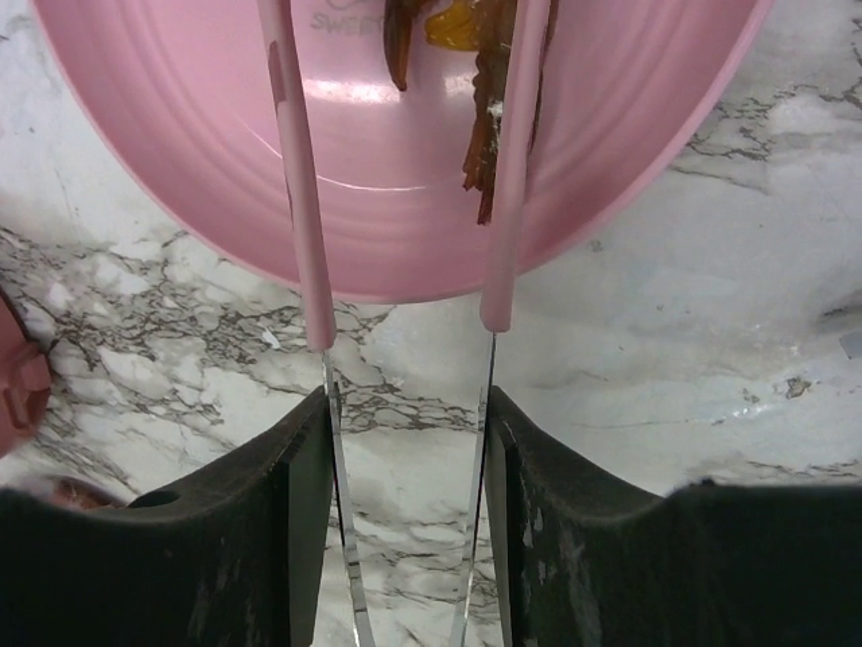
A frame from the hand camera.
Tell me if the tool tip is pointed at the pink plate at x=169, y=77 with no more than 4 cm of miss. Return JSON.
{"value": false}
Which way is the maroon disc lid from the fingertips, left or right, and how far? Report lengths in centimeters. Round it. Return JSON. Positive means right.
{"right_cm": -18}
